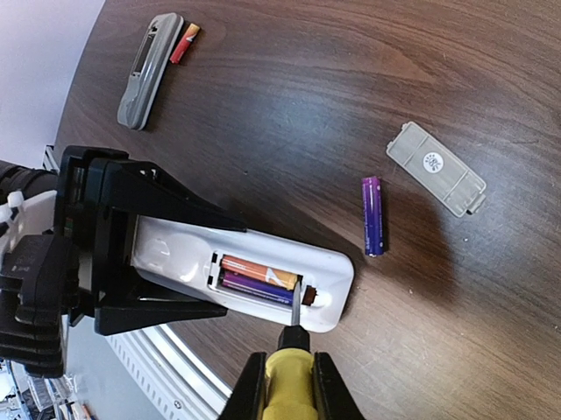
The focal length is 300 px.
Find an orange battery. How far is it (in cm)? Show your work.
Location: (283, 279)
Endpoints: (222, 259), (295, 283)
Size in the image = √((295 - 222)² + (283 - 259)²) = 77 px
True size ≈ 4.2 cm
Depth = focal length × true size / size in the image = 300 × 4.2 / 77 = 16.4 cm
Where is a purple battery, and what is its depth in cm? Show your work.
Location: (371, 184)
Endpoints: (370, 177), (375, 255)
Size in the image = √((375 - 370)² + (255 - 177)²) = 78 px
True size ≈ 4.3 cm
Depth = focal length × true size / size in the image = 300 × 4.3 / 78 = 16.5 cm
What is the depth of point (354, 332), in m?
0.168
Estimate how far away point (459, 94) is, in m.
0.138
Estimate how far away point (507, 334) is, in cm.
12.1
